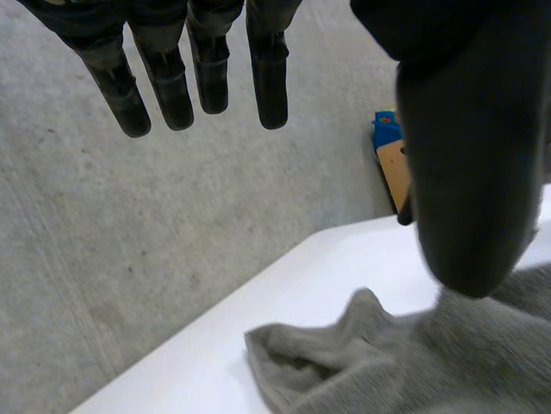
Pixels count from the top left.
* **pixel [32, 246] depth value (cm):** 51.9
* **depth margin pixel [295, 181] over pixel [149, 239] (cm):** 36.3
* **distance pixel [410, 272] to pixel [32, 246] (cm):** 58.1
* **pixel [148, 175] depth estimate (cm):** 68.2
